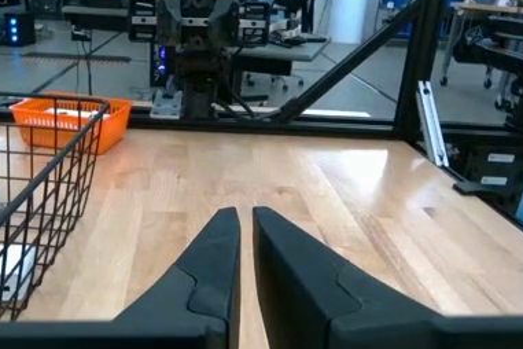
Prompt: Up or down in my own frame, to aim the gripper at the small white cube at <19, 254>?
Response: down

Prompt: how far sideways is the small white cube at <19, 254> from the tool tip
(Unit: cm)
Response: left: 15.4 centimeters

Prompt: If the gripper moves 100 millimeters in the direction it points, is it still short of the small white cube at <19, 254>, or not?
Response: yes

